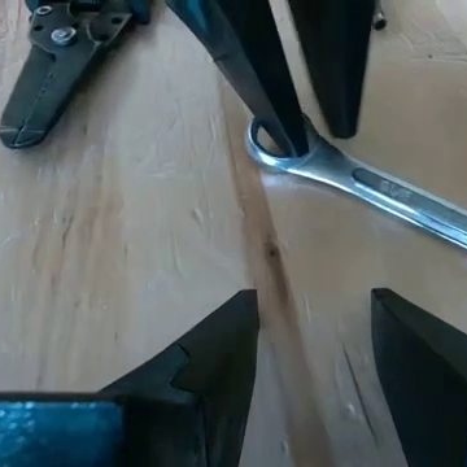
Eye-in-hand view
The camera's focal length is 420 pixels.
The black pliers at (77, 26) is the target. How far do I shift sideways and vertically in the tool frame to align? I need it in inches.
3.2 inches left, 2.9 inches up.
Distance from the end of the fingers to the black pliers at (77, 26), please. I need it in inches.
Roughly 5.0 inches.
